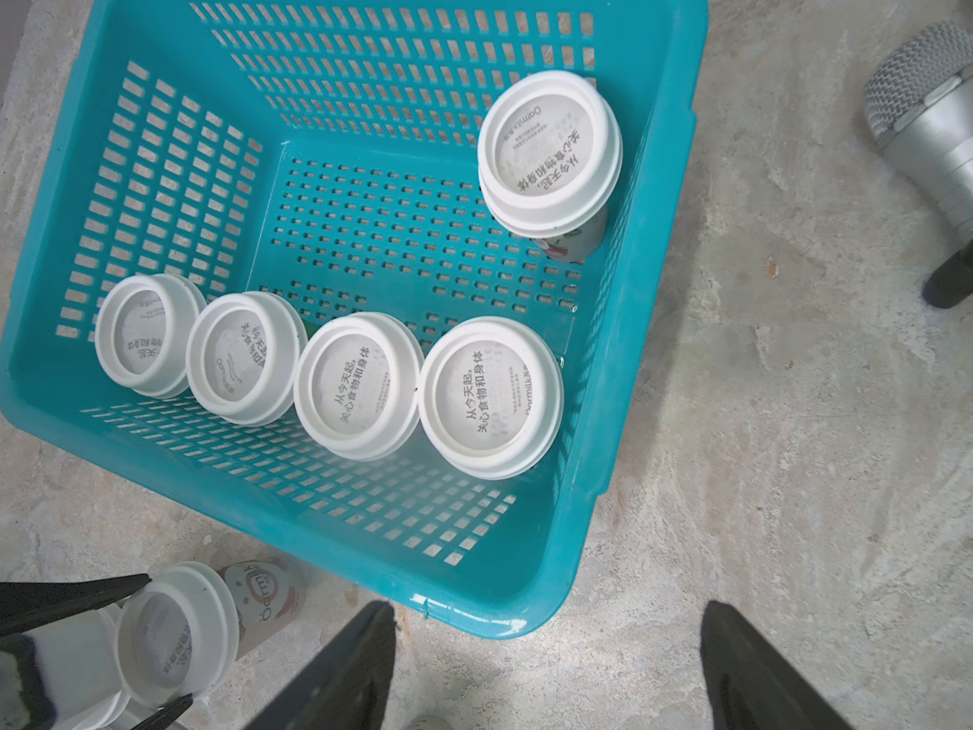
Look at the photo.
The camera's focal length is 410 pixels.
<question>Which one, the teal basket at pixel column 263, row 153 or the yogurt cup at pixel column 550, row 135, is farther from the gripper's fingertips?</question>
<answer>the teal basket</answer>
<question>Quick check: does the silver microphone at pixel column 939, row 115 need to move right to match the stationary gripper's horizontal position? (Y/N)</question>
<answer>N</answer>
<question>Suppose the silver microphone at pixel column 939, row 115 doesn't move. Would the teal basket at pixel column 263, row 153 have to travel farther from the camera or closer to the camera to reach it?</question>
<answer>closer</answer>
